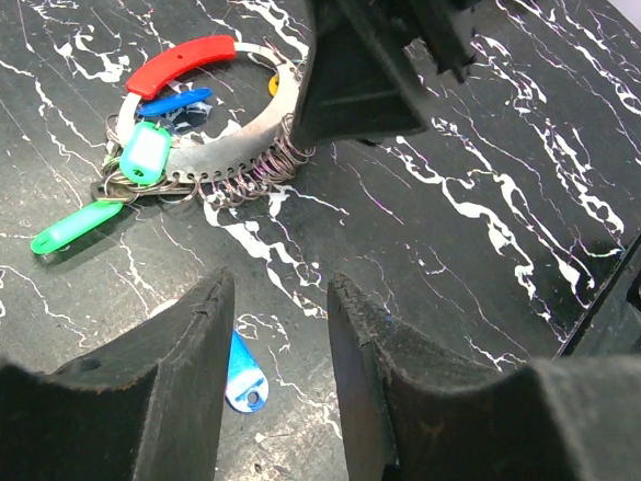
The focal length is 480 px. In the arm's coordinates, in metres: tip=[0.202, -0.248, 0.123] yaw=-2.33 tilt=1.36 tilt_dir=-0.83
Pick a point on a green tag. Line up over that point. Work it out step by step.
Green tag: pixel (145, 157)
Where the gripper would land: (213, 348)
Error right in the picture ≈ -0.047 m
Error up in the picture ≈ 0.093 m
Picture right, in the arm's axes = (cos(yaw), sin(yaw)) = (cos(-2.33), sin(-2.33)) = (-0.688, -0.725)
Picture up, in the arm's axes = (-sin(yaw), cos(yaw)) = (0.725, -0.688)
Move = error right × picture right + error up × picture up = -0.047 × (-0.688, -0.725) + 0.093 × (0.725, -0.688) = (0.100, -0.030) m
Goal = tip + move = (0.202, -0.248) + (0.100, -0.030) = (0.302, -0.278) m
Length of the move = √(0.100² + (-0.030)²) = 0.104 m
Lined up before moving (within 0.02 m)? 0.104 ≥ 0.02, so no
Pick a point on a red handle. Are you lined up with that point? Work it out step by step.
Red handle: pixel (206, 50)
Where the gripper would land: (213, 348)
Error right in the picture ≈ -0.021 m
Error up in the picture ≈ 0.183 m
Picture right, in the arm's axes = (cos(yaw), sin(yaw)) = (cos(-2.33), sin(-2.33)) = (-0.688, -0.725)
Picture up, in the arm's axes = (-sin(yaw), cos(yaw)) = (0.725, -0.688)
Move = error right × picture right + error up × picture up = -0.021 × (-0.688, -0.725) + 0.183 × (0.725, -0.688) = (0.147, -0.111) m
Goal = tip + move = (0.202, -0.248) + (0.147, -0.111) = (0.349, -0.359) m
Length of the move = √(0.147² + (-0.111)²) = 0.184 m
Lined up (within 0.02 m)? 0.184 ≥ 0.02, so no
